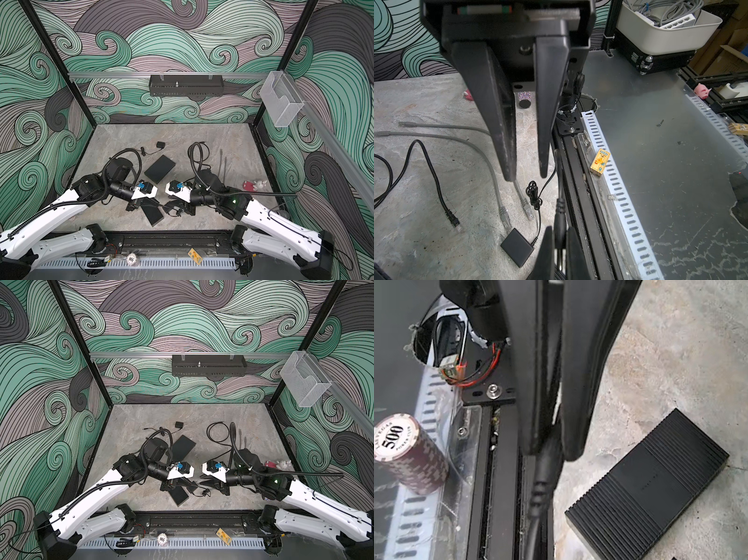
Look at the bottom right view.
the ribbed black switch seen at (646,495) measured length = 0.140 metres
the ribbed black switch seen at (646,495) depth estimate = 0.329 metres
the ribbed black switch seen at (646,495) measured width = 0.068 metres
